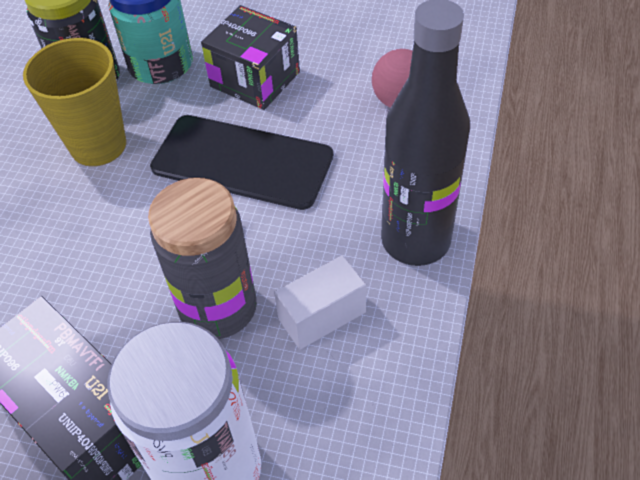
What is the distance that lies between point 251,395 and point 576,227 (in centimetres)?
118.7

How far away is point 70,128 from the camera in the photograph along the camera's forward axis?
2.214ft

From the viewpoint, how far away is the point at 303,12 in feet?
2.779

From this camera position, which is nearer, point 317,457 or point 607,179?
point 317,457

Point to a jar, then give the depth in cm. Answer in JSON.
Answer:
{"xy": [203, 255], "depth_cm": 52.1}

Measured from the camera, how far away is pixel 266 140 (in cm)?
72.5

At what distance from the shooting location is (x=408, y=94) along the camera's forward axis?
1.707ft

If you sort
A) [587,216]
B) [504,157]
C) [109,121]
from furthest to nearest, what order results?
[504,157] > [587,216] > [109,121]

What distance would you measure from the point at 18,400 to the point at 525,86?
62.54 inches

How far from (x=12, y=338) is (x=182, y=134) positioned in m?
0.273

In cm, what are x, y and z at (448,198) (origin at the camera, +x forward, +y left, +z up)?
(58.2, -9.6, 3.1)

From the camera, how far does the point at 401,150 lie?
543 millimetres

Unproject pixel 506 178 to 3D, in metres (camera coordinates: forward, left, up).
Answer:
(1.691, -0.407, 0.134)

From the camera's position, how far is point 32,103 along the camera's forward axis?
0.779 m

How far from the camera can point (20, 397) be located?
50.8 cm

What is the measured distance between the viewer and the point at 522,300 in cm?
150.8

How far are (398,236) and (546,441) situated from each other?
2.835 feet

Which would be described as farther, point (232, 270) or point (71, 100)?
point (71, 100)

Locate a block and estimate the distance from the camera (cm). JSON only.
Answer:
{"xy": [321, 301], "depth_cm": 57.9}
